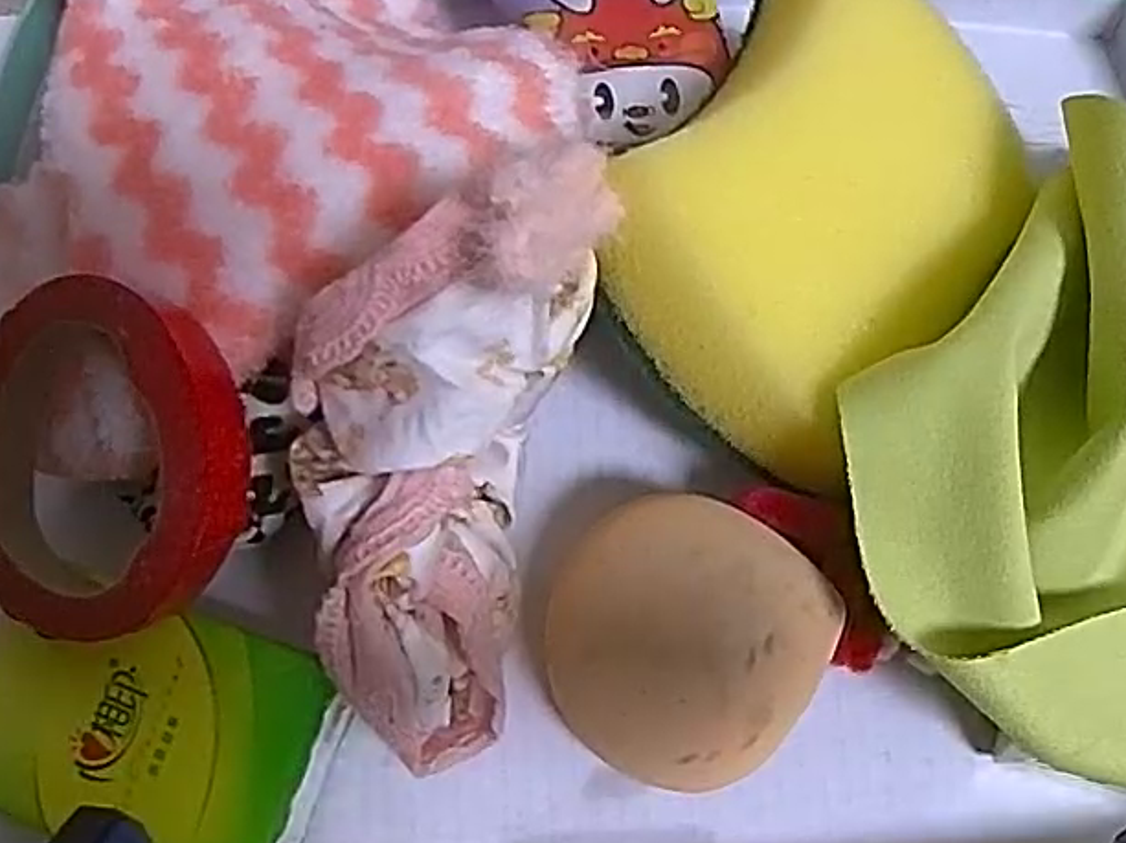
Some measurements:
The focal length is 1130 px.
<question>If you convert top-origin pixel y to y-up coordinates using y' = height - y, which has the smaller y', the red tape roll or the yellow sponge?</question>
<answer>the red tape roll</answer>
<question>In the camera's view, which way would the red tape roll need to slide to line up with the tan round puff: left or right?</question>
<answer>right</answer>
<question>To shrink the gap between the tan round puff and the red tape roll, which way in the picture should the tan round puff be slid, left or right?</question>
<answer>left</answer>
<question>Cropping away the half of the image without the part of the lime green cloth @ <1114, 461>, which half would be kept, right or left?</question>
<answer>right</answer>
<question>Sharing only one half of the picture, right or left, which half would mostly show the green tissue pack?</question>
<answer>left</answer>
